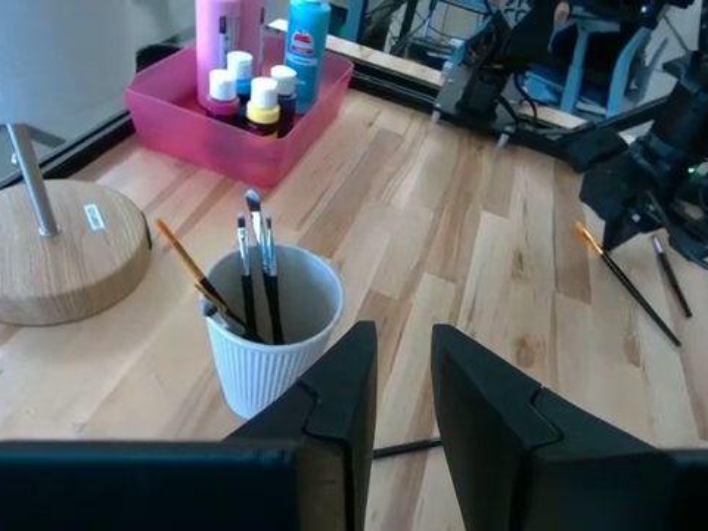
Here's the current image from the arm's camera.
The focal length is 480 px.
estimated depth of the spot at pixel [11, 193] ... 0.399 m.
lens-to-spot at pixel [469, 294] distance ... 0.469 m.
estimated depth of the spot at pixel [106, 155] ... 0.515 m.
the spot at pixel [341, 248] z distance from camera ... 0.482 m.
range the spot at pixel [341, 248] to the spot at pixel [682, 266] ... 0.426 m.
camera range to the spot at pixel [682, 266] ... 0.575 m.
